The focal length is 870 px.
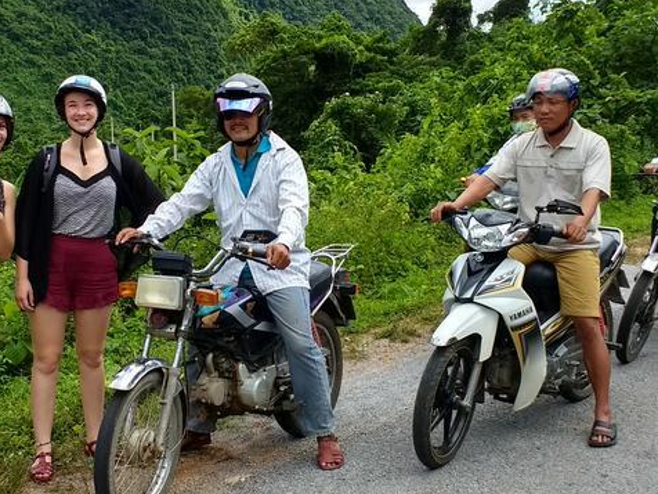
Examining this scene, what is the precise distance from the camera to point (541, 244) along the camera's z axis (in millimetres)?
4287

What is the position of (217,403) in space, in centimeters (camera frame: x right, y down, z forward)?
(-51, 71, 400)

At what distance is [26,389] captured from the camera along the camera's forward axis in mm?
5341

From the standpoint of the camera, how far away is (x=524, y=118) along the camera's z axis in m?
6.91

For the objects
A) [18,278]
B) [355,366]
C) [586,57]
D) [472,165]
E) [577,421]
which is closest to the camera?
[18,278]

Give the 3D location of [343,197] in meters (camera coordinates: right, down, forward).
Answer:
(0.15, -0.53, 9.29)

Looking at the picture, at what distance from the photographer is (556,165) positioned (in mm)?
4483

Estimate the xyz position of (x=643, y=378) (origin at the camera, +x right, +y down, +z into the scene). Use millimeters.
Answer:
(1909, 796, 5419)

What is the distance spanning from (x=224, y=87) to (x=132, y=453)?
5.26 feet

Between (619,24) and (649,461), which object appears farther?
(619,24)

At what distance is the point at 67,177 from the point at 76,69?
7469 centimetres

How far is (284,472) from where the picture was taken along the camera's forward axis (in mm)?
4073

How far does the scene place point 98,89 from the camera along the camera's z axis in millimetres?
3900

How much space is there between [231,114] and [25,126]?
46.1m

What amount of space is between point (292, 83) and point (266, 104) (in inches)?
864

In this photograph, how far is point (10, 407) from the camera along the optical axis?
16.2 feet

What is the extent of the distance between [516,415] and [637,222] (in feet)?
22.2

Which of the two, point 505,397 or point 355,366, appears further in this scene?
point 355,366

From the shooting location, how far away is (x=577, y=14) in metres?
14.5

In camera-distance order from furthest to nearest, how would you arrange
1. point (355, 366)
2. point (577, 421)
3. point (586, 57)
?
point (586, 57) > point (355, 366) > point (577, 421)

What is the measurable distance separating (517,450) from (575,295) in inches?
31.9

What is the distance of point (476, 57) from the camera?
17898 mm

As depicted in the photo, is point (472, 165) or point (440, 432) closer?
point (440, 432)
